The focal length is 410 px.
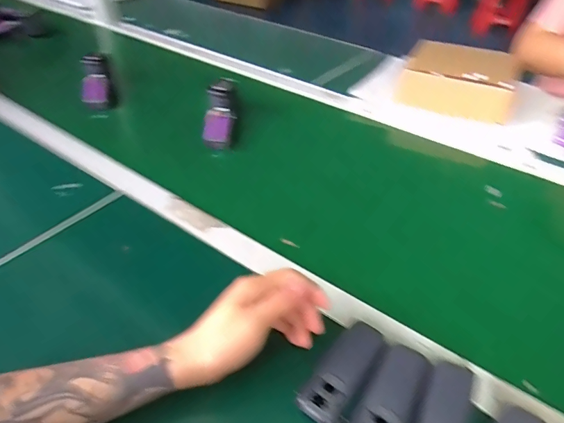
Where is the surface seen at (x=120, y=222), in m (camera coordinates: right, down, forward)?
(-0.204, 0.014, 0.518)

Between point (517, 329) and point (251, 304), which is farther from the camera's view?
point (517, 329)

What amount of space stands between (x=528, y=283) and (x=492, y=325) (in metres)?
0.119

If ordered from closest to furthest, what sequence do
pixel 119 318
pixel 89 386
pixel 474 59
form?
pixel 89 386
pixel 119 318
pixel 474 59

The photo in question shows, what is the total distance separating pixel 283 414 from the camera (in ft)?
2.621

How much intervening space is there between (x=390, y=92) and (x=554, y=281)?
0.526 meters

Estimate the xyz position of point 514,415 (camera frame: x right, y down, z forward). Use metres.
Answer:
(0.202, 0.178, 0.351)

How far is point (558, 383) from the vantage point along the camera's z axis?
0.823 meters

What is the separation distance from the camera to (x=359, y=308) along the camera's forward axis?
0.417 m

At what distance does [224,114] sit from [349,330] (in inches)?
18.49

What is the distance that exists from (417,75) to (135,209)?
53.1cm

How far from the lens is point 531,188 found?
0.858 metres

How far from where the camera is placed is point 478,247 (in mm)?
891

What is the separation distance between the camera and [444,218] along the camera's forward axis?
898mm

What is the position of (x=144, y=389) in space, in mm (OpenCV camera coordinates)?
(-116, 150, 342)

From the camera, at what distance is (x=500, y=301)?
0.880 meters

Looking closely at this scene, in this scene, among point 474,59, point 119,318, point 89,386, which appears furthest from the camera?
point 474,59

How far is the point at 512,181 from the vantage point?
0.861 meters

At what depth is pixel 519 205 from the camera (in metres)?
0.867

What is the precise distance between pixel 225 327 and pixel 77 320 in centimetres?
34.1

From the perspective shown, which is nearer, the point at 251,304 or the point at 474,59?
the point at 251,304

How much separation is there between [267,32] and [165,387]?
1.135 metres

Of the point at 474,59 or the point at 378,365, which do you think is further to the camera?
the point at 474,59
